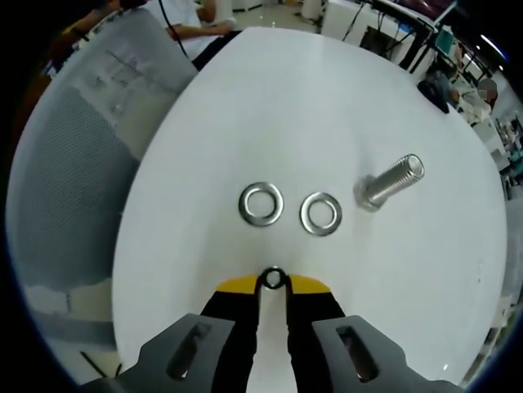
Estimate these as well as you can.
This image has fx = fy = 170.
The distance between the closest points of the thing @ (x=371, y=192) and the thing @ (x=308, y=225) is 1.8 cm.
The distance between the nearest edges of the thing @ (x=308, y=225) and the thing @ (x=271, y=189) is 1.3 cm.
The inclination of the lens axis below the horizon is 73°.
